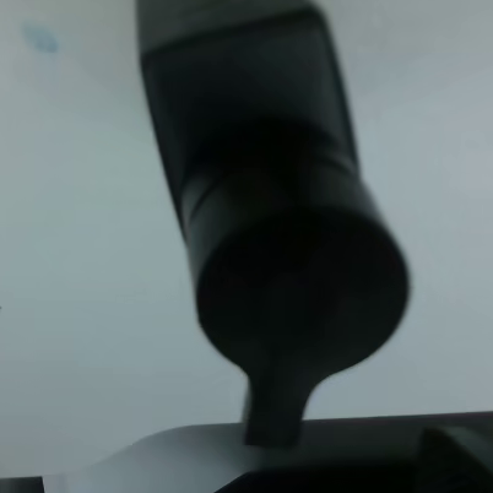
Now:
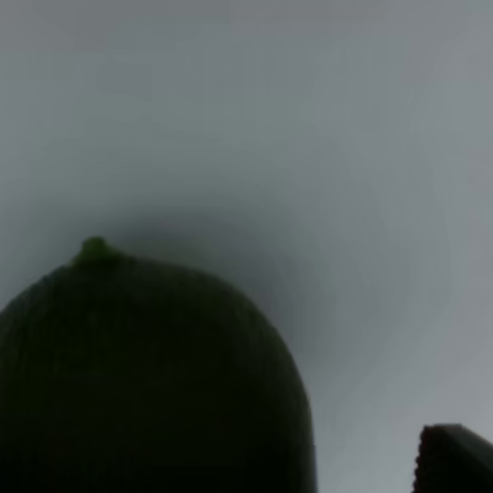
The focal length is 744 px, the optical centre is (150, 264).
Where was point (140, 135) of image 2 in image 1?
out of view
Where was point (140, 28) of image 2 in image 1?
out of view
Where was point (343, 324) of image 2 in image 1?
out of view
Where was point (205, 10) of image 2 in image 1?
out of view
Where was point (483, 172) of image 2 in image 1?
out of view
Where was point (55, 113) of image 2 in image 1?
out of view
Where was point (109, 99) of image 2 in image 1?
out of view
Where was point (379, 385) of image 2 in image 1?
out of view
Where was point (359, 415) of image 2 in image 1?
out of view
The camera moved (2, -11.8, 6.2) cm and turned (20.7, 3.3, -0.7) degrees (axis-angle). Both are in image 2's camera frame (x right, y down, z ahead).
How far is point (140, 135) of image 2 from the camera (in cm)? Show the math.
Match in image 1: out of view, so can't triangulate
Estimated depth ≈ 16.5 cm
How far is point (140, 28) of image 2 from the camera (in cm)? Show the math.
Match in image 1: out of view, so can't triangulate
Estimated depth ≈ 16.0 cm
